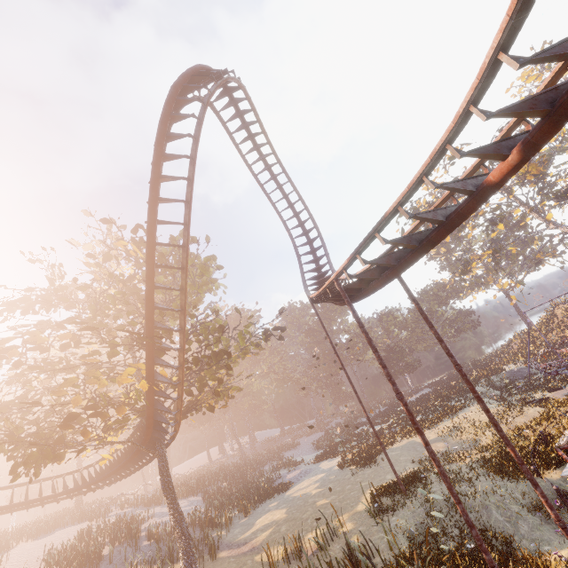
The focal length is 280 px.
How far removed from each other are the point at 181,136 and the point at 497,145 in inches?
423

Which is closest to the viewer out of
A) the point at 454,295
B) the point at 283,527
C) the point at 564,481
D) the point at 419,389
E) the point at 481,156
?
the point at 481,156

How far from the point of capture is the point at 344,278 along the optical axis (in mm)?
14930

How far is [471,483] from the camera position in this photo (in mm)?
12070

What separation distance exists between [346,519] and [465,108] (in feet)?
58.6

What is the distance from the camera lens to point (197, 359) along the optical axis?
14070 millimetres

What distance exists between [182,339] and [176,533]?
33.9 ft

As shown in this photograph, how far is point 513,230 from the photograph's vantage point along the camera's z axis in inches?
2199

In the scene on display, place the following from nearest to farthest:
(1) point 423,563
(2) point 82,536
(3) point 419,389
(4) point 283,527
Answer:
(1) point 423,563, (4) point 283,527, (2) point 82,536, (3) point 419,389

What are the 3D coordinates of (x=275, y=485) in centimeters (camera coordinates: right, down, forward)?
(-81, 1944, 2734)

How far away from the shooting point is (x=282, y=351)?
76125mm

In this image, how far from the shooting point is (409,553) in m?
9.35

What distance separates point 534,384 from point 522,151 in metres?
30.6

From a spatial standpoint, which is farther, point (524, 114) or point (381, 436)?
point (381, 436)

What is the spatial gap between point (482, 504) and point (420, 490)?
12.9ft

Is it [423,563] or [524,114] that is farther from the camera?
[423,563]

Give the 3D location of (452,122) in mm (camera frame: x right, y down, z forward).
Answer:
(2970, -2845, 5016)

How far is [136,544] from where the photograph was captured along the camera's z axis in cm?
1894

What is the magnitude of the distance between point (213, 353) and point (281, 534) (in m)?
10.9

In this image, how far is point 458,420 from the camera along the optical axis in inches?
899

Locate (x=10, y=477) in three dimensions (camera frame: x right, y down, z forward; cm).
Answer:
(-5619, 3980, 5828)

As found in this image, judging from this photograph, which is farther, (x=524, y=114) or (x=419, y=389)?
(x=419, y=389)

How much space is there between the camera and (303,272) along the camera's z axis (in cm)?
2023
